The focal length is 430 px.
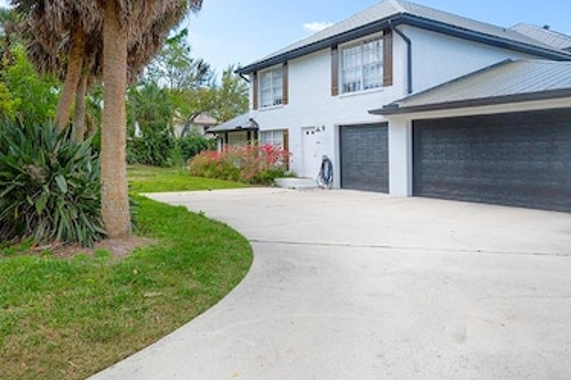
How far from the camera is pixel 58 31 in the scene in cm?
789

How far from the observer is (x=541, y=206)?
10629 mm

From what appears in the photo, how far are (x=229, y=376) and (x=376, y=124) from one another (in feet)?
41.4

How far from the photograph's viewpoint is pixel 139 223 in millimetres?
6720

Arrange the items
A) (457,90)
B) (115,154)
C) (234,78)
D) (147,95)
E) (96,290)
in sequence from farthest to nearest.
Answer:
1. (234,78)
2. (147,95)
3. (457,90)
4. (115,154)
5. (96,290)

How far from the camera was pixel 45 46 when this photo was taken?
861 cm

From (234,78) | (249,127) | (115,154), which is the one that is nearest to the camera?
(115,154)

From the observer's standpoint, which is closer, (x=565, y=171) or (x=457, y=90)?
(x=565, y=171)

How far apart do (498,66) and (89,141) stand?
1308 centimetres

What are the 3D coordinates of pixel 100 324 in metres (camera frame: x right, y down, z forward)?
(-1.50, 1.07, 3.45)

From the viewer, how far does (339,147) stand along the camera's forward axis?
16.0 metres

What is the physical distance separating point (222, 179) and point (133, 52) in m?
10.0

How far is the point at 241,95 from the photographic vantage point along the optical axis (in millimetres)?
38773

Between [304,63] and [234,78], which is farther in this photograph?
[234,78]

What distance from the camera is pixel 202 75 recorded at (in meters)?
37.2

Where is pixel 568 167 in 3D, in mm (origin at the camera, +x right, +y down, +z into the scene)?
(6363, -563, 10112)

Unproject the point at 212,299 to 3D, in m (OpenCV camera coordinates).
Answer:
(-0.70, 1.03, 4.13)

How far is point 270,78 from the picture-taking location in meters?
19.1

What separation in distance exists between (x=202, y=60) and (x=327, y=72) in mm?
23672

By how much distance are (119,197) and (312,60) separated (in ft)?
41.3

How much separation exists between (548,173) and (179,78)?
1220 inches

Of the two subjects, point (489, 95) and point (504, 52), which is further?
point (504, 52)

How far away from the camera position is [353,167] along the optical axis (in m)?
15.6
